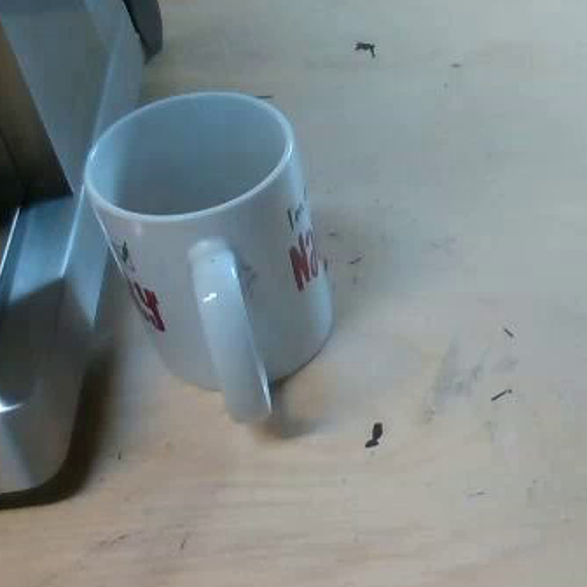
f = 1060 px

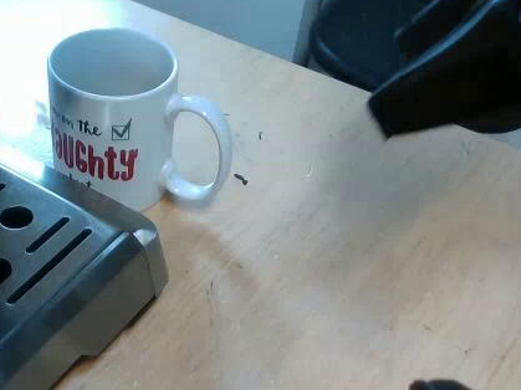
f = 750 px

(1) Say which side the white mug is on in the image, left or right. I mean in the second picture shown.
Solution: left
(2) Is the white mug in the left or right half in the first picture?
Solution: left
